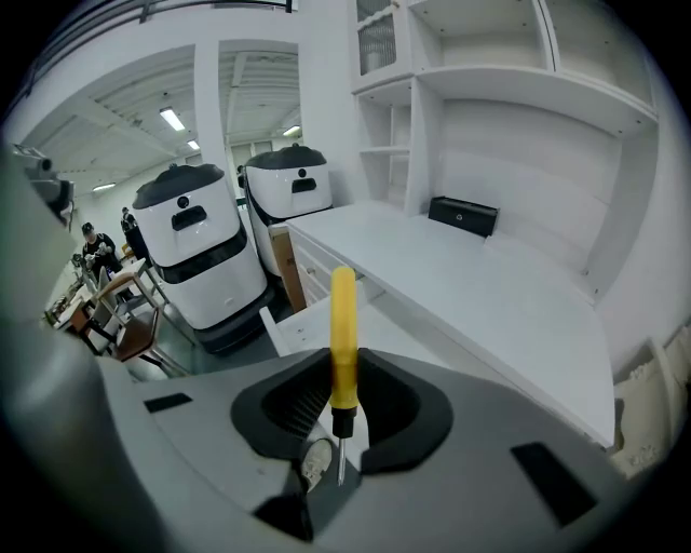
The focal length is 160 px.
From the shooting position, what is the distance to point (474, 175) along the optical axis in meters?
0.48

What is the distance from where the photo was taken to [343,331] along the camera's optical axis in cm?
11.1

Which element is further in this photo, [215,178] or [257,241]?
[257,241]

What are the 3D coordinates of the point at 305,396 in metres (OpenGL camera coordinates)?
(-0.024, -0.070, -0.078)

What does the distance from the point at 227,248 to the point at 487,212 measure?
1140 millimetres

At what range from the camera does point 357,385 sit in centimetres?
10.2

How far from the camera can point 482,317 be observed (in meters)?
0.21

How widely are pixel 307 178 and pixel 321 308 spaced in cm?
88.5

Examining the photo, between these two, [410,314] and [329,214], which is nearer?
[410,314]

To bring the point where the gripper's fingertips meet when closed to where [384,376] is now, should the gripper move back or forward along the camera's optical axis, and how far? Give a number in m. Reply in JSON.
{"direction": "back", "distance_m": 0.030}

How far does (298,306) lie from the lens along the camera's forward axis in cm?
102.7

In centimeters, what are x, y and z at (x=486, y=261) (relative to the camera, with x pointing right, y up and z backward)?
(34.4, 2.8, -33.2)

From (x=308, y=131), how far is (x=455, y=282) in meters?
1.76

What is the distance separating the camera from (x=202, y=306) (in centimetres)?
70.4

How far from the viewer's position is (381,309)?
1.292ft

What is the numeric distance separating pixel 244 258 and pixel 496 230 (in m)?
1.21

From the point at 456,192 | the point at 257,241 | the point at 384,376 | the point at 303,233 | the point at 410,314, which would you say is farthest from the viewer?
the point at 257,241

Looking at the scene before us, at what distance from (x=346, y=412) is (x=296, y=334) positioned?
22.1cm

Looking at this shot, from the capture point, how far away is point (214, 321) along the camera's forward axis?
0.78 metres

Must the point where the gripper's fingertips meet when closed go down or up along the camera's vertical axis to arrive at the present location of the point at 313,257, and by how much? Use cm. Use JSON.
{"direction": "up", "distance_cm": 10.3}

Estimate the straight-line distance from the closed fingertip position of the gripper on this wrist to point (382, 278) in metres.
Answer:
0.21

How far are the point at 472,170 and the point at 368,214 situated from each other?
18.06 inches

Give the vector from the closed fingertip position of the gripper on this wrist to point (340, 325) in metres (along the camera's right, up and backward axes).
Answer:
(0.002, 0.016, -0.005)

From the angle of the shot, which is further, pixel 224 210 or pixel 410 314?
pixel 224 210

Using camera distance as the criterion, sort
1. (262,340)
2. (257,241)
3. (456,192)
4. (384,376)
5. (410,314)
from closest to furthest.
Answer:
(384,376), (410,314), (456,192), (262,340), (257,241)

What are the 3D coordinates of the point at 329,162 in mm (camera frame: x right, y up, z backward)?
(-143, 904, -1176)

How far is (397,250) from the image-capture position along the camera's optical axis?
37.9 cm
